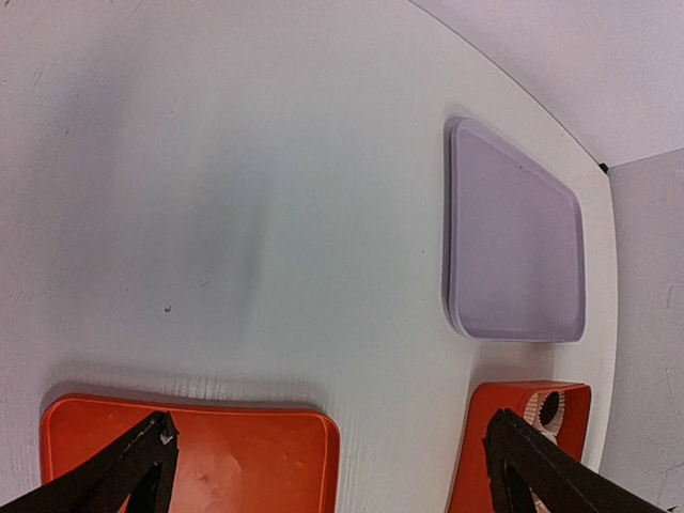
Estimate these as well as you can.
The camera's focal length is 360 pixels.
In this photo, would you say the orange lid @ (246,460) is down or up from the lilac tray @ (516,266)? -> Down
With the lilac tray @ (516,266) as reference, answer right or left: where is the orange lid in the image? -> Left
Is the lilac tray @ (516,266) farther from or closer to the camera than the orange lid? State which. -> Farther
